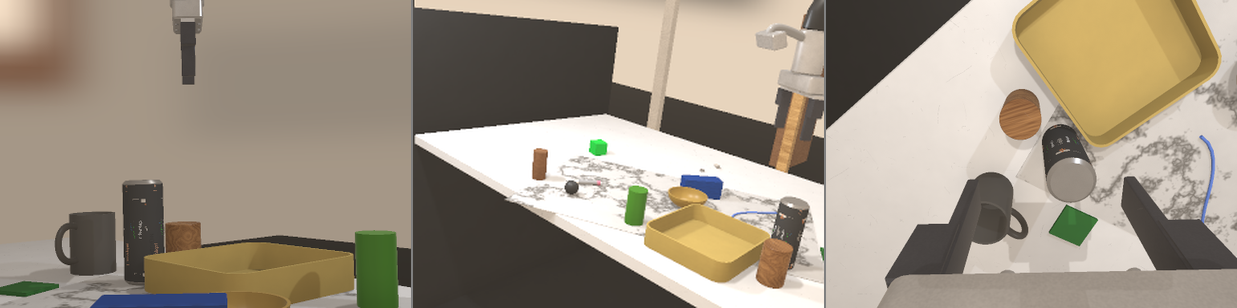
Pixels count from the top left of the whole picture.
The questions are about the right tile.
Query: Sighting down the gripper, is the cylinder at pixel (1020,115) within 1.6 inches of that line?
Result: yes
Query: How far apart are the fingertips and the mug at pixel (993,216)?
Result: 31.1 centimeters
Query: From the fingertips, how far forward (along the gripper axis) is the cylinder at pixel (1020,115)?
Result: 19.8 centimeters
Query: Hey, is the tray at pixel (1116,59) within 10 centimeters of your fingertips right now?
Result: no
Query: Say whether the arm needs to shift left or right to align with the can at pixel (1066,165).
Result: right
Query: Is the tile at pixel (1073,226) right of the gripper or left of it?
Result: right
